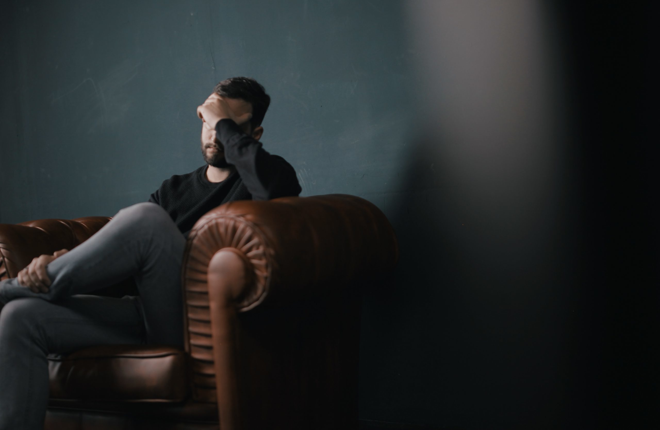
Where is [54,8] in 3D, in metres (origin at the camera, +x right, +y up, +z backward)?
(-1.25, 0.94, -2.31)

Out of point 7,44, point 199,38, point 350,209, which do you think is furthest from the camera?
point 7,44

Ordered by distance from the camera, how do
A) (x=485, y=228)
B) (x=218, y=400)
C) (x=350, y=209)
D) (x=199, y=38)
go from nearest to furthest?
(x=218, y=400), (x=350, y=209), (x=485, y=228), (x=199, y=38)

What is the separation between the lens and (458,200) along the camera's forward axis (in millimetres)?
1603

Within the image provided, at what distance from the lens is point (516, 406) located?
1535mm

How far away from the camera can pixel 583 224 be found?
147 cm

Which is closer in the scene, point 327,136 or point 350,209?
point 350,209

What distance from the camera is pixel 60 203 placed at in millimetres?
2295

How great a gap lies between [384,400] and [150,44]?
65.2 inches

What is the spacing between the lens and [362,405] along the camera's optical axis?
1736 mm

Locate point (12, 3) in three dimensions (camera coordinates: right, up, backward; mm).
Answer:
(-1487, 992, -2389)

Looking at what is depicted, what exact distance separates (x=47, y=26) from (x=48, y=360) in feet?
5.85

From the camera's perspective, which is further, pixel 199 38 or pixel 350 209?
pixel 199 38

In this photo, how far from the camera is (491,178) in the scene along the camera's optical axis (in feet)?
5.15

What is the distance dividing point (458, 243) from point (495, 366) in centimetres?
39

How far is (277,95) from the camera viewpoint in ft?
6.08

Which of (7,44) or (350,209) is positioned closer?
(350,209)

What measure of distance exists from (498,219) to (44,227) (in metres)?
1.40

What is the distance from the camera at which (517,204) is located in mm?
1539

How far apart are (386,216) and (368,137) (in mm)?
271

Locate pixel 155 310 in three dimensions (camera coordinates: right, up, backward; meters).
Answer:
(-0.40, -0.22, -1.15)

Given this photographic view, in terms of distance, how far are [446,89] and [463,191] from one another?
0.33m

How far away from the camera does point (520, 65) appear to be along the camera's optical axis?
5.01 feet
